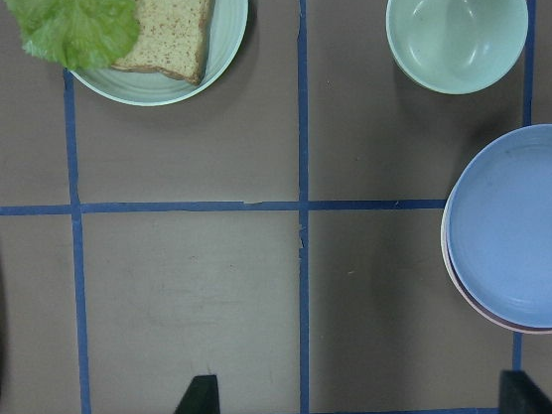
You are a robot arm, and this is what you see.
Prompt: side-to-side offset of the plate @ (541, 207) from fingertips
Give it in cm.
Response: right 22.6 cm

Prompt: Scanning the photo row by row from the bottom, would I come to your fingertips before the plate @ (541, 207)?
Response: yes

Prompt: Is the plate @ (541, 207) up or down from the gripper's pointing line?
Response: up

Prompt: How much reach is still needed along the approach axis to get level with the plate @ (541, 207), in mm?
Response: 350 mm

